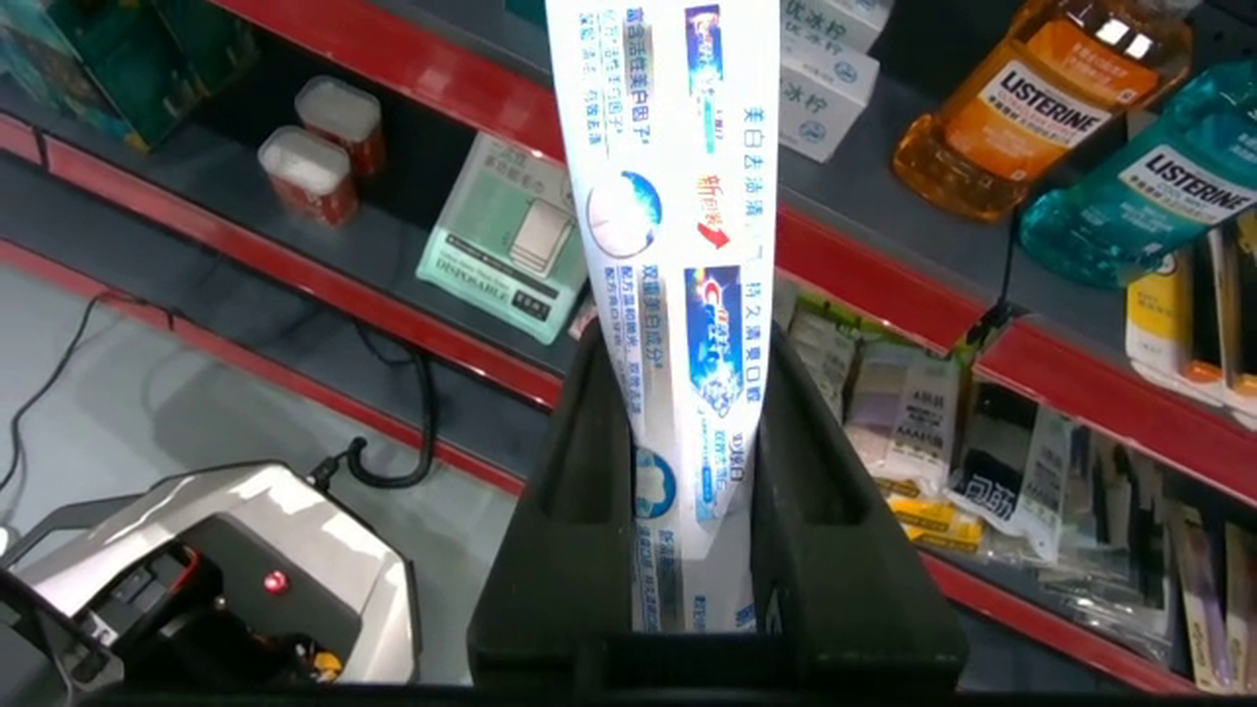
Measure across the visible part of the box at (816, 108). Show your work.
True span ≈ 5.5 cm
Edges: (805, 153), (830, 52)
Span in the image = sqrt((830 - 805)^2 + (153 - 52)^2) = 104 px
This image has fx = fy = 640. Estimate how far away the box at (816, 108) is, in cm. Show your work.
Depth = focal length * true span / span in the image = 640 * 5.5 / 104 = 33.8 cm
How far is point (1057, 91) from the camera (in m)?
0.304
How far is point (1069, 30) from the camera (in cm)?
28.4
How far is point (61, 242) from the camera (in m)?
1.099
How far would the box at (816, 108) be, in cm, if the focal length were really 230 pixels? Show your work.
Depth = focal length * true span / span in the image = 230 * 5.5 / 104 = 12.2 cm
